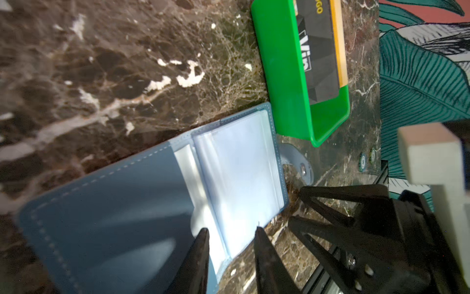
Input: Would nudging the camera leftward bring the black VIP card at (312, 10) closer to the middle of the view?
Output: no
Input: A stop to keep the black VIP card at (312, 10) from being dragged toward the gripper should go on which side of the black VIP card at (312, 10), right or left, in the camera's view?
Output: left
